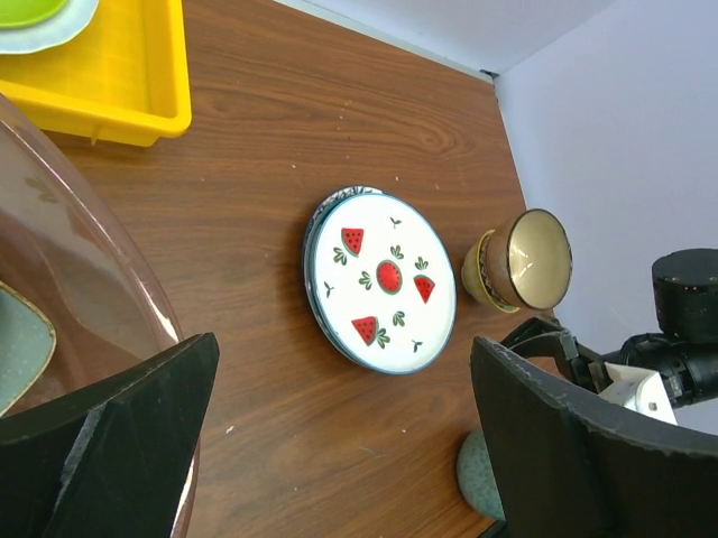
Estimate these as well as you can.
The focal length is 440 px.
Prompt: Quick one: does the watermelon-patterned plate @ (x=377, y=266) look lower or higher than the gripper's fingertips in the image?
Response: higher

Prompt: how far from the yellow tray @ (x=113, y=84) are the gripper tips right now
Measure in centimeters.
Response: 37.0

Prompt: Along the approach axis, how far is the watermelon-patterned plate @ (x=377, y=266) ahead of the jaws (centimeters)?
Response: 25.6

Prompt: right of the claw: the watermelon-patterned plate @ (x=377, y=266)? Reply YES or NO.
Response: YES

